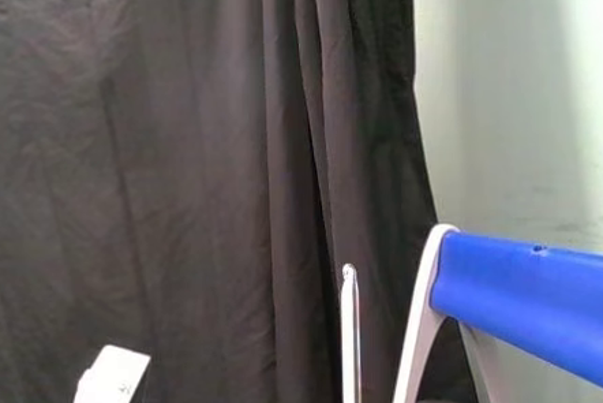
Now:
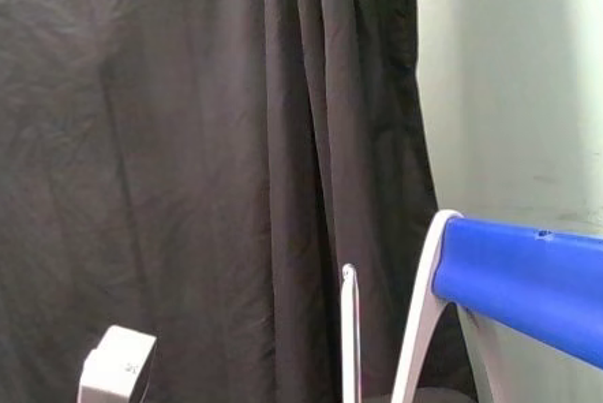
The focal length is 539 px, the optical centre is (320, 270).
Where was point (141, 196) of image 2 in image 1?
[141, 210]
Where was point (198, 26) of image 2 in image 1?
[197, 42]
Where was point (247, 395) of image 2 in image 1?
out of view
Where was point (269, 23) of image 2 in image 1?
[267, 39]
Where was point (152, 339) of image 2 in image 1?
[146, 358]
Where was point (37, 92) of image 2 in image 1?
[38, 108]
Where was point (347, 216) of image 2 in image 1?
[346, 229]
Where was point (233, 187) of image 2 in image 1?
[233, 201]
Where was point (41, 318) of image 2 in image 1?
[42, 333]
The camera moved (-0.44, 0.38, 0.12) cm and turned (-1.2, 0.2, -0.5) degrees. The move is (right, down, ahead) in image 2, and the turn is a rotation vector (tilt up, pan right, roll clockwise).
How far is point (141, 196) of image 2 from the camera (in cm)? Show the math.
Same point in image 1: (141, 210)
Lens distortion: small
With the camera's turn undone = (141, 210) rotated by (1.2, -0.2, 0.5) degrees = (139, 197)
Parallax in x = 139 − 141 = -2 px, too small to triangulate
Depth by eye ≈ 117.8 cm
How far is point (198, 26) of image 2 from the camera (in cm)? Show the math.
Same point in image 1: (197, 42)
Lens distortion: small
With the camera's turn undone = (197, 42) rotated by (1.2, -0.2, 0.5) degrees = (196, 27)
Parallax in x = 196 − 198 = -2 px, too small to triangulate
Depth by eye ≈ 109.8 cm
